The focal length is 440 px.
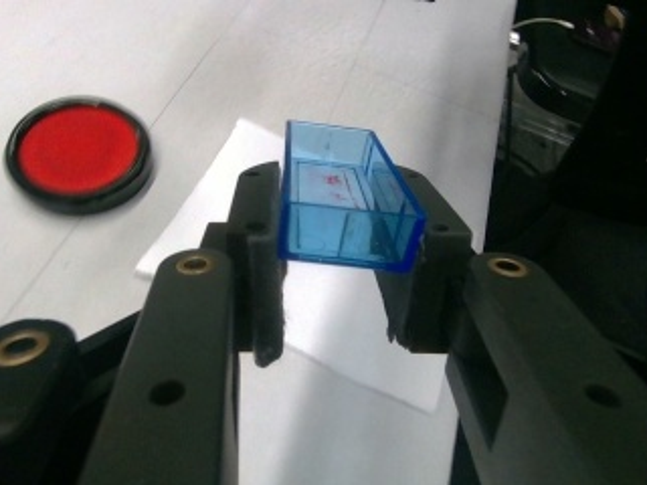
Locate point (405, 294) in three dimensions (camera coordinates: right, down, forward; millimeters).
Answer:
(16, 10, 88)

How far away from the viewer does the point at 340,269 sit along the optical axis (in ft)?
0.732

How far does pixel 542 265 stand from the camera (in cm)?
29.3

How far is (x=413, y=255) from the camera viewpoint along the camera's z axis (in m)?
0.085

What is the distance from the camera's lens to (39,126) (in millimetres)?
214

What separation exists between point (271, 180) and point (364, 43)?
0.259m

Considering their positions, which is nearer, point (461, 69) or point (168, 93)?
point (168, 93)

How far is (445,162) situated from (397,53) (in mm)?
101

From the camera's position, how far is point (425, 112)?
0.972 feet

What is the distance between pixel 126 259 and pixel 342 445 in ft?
0.423

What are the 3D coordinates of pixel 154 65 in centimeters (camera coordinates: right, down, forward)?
(-10.6, -11.1, 26.8)

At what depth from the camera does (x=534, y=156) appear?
49.74 inches

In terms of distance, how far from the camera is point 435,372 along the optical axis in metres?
0.208

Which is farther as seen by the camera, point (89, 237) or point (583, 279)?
point (583, 279)

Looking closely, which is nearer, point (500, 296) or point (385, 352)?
point (500, 296)

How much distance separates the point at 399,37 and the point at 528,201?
0.521 ft

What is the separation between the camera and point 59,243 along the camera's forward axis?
20.0 centimetres

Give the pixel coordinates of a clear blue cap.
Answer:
(344, 197)
